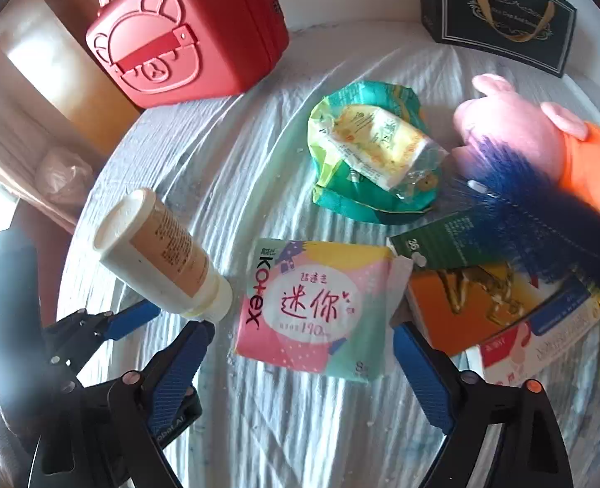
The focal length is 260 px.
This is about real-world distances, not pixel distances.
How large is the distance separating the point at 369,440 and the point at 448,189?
190mm

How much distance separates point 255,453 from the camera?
0.137 metres

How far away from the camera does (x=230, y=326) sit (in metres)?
0.182

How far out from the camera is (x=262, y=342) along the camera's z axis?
125 mm

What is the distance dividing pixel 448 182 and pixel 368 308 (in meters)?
0.128

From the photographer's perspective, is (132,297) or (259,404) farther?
(132,297)

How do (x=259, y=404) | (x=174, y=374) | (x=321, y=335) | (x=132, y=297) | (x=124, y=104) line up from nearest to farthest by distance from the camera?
1. (x=174, y=374)
2. (x=321, y=335)
3. (x=259, y=404)
4. (x=132, y=297)
5. (x=124, y=104)

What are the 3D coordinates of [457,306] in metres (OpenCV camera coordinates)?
(0.092, 0.036, 0.126)

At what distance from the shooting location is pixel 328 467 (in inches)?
4.78

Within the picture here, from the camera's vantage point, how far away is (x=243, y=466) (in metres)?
0.134

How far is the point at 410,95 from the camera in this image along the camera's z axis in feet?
0.604

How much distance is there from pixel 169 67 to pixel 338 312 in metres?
0.343

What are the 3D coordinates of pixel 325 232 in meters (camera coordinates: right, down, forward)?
(0.019, -0.008, 0.190)

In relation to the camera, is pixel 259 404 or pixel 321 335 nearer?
pixel 321 335

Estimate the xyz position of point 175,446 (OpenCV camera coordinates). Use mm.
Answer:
(-109, 175, 149)

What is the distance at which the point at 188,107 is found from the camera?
0.331 meters

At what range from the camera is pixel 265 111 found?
270 mm

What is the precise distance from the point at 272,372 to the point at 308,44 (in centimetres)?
45.5

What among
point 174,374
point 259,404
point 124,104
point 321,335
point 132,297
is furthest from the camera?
point 124,104

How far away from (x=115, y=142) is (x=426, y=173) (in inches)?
33.68

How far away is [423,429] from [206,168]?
0.304m

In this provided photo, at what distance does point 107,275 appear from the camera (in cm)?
24.5
